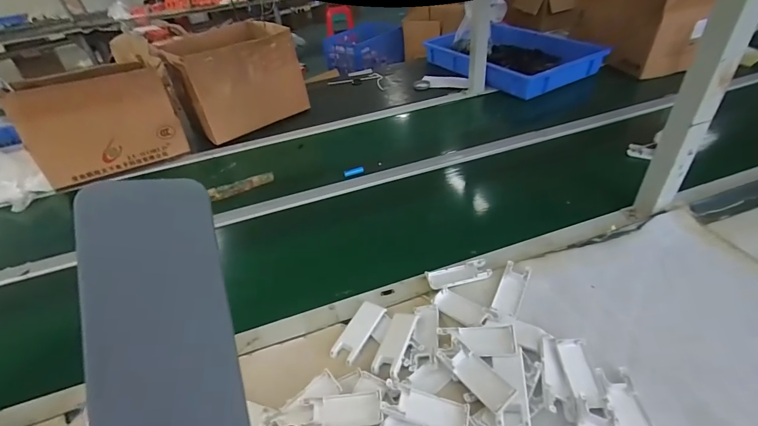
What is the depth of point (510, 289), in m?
0.573
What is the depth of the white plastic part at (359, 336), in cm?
56.1
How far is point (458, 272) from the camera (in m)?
0.615
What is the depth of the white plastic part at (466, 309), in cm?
55.5
